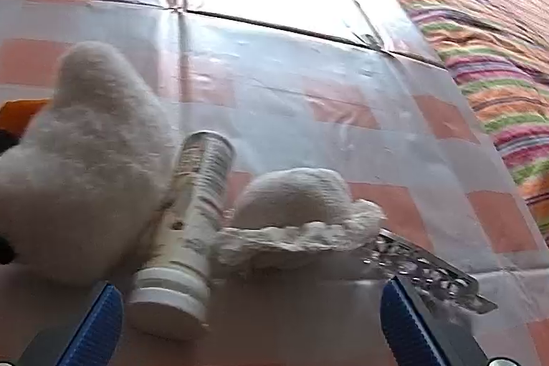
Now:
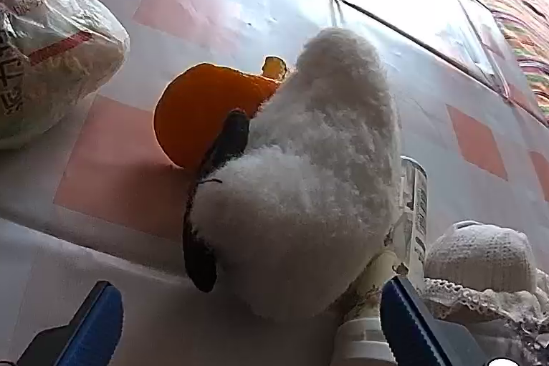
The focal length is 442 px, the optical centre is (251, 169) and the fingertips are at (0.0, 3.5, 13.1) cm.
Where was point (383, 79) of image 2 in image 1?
[117, 72]
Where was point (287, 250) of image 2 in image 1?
[26, 219]
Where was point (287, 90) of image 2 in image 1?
[50, 103]
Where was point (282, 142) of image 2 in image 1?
[23, 142]
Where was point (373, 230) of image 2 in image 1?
[110, 193]
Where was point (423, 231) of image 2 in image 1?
[215, 191]
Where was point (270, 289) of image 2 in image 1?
[36, 254]
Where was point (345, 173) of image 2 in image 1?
[68, 152]
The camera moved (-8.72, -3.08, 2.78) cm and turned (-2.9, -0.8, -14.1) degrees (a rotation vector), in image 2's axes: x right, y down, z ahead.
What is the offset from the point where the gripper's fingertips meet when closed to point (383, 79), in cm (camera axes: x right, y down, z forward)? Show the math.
In image 1: (117, 72)
Lens distortion: small
Corrected for the turn = (117, 72) rotated by (2.9, 0.8, 14.1) degrees = (152, 19)
Shift in x = 152 − 383 = -231 px
Pixels from centre = 152 − 251 = -99 px
Depth = (focal length × move right − pixels from centre × move ahead) / shift = (442 × (-8.72) − (-99) × 2.78) / (-231) = (-3854.24 − (-275.22)) / (-231) = -3579.02 / (-231) = 15.5 cm
Right of the camera ≈ 4.8 cm
Down from the camera ≈ -3.3 cm
Offset = (right, down, depth) − fingertips = (4.8, -3.3, 15.5) − (0.0, 3.5, 13.1) = (4.8, -6.8, 2.4) cm
Between the fingers? no
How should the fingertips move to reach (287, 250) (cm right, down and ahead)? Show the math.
In image 1: (26, 219)
Lens distortion: too large to triangulate
Estimated depth ≈ 11.5 cm
Right of the camera = (x − centre x) × depth / focal length = (287 − 251) × 11.5 / 442 = 0.9 cm
Down from the camera = (y − centre y) × depth / focal length = (250 − 169) × 11.5 / 442 = 2.1 cm
Offset = (right, down, depth) − fingertips = (0.9, 2.1, 11.5) − (0.0, 3.5, 13.1) = (0.9, -1.4, -1.6) cm
Between the fingers? maybe
